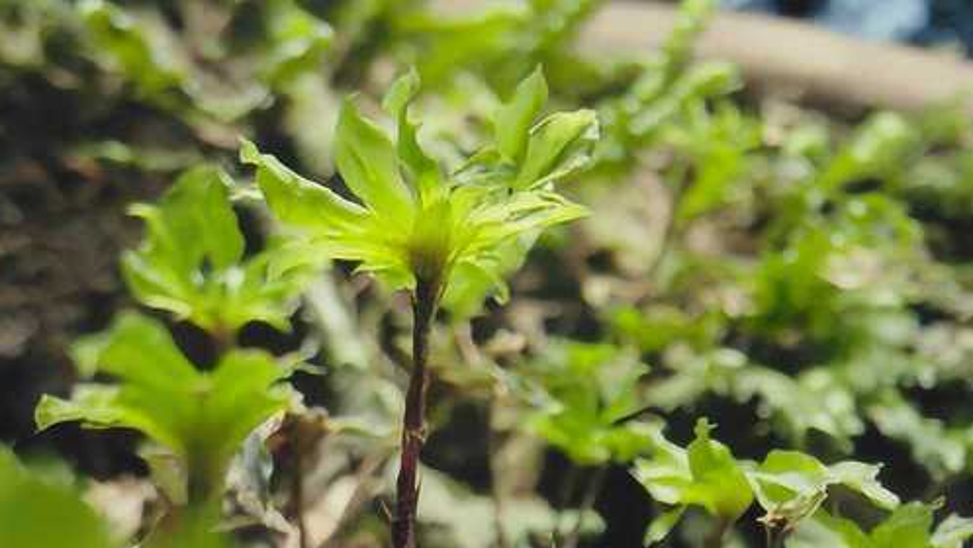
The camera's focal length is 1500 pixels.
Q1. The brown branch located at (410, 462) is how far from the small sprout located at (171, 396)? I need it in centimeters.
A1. 1.9 centimeters.

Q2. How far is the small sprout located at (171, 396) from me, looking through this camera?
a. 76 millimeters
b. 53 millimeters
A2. a.

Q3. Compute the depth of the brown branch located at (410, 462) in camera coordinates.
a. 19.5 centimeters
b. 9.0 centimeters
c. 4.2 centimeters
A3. b.

